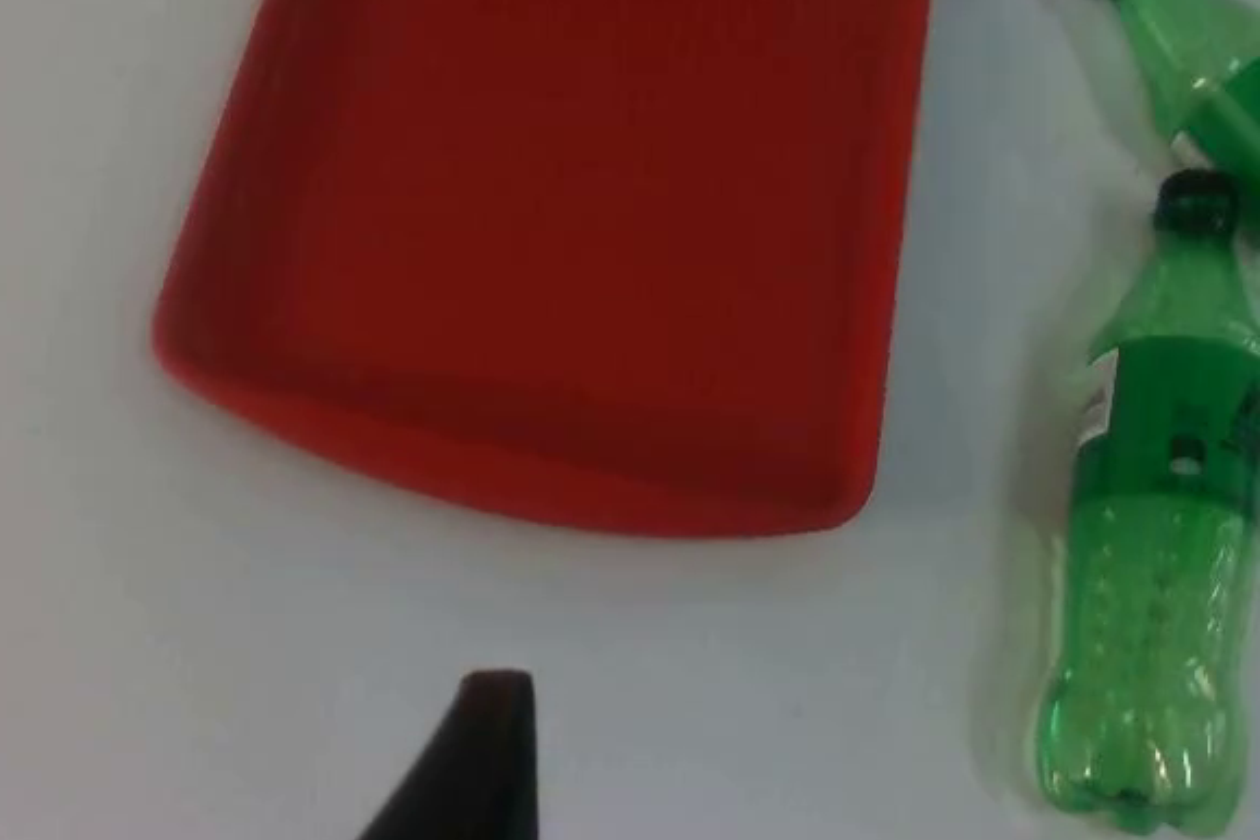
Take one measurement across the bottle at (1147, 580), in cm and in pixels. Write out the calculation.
Actual size ≈ 23.9 cm
Opposite edges: (1137, 831), (1165, 186)
Size in the image = √((1165 - 1137)² + (831 - 186)²) = 646 px
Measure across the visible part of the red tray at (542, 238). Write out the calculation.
Actual size ≈ 25.8 cm
Opposite edges: (222, 126), (901, 203)
Size in the image = √((901 - 222)² + (203 - 126)²) = 683 px
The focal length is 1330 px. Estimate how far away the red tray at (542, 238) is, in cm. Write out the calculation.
Depth = focal length · actual size / size in the image = 1330 · 25.8 / 683 = 50.2 cm
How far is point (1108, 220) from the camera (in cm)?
54.4
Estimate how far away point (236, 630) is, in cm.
42.9
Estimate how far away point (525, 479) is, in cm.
43.9
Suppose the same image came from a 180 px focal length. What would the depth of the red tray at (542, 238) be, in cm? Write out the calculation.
Depth = focal length · actual size / size in the image = 180 · 25.8 / 683 = 6.8 cm
